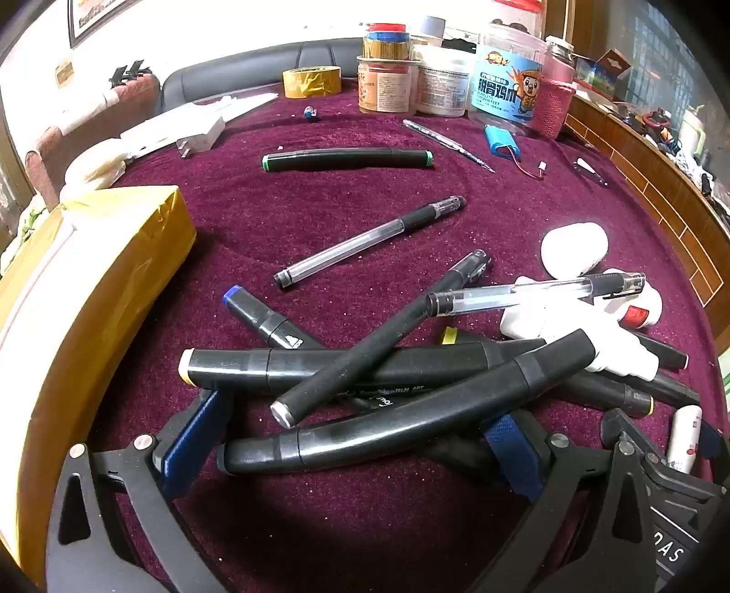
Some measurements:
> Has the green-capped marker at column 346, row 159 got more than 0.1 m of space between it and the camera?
yes
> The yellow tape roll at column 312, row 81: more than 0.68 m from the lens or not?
no
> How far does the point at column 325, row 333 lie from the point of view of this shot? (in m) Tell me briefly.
0.129 m from the camera.
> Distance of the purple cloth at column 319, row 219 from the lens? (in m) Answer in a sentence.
It's 0.178 m away.
